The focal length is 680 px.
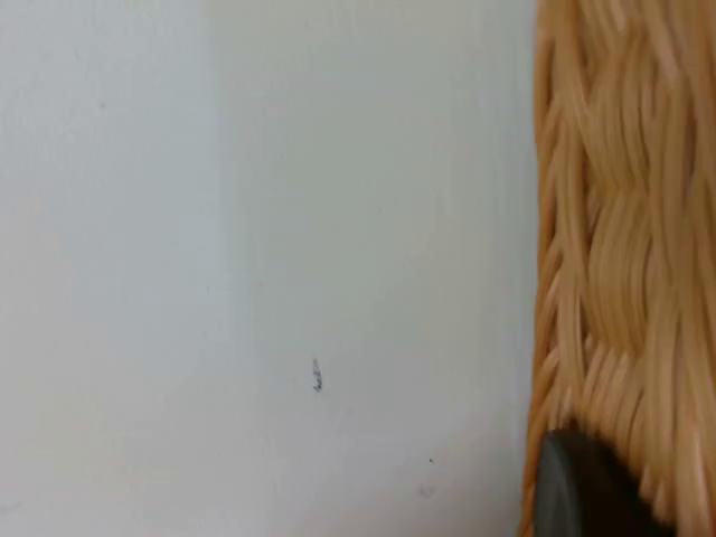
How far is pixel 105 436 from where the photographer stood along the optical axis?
0.131 meters

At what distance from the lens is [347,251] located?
14.5cm

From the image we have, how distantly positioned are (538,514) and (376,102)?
3.41 inches

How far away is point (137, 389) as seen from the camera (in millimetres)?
133

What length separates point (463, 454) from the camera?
0.157 metres

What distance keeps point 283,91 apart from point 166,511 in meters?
0.087

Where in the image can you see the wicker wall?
(615,224)

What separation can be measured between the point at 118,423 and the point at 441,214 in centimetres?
7.9

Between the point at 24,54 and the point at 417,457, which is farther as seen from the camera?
the point at 417,457

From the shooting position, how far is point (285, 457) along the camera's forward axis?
0.144m

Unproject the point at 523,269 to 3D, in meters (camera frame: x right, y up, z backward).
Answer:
(0.037, 0.003, -0.158)

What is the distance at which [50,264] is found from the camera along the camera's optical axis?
12.6 centimetres

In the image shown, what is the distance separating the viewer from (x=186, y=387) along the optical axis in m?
0.136

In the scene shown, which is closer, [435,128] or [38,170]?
[38,170]

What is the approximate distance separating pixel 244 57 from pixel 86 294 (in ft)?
0.181

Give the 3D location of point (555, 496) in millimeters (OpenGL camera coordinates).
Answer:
(33, -37, -118)

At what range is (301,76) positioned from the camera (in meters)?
0.140
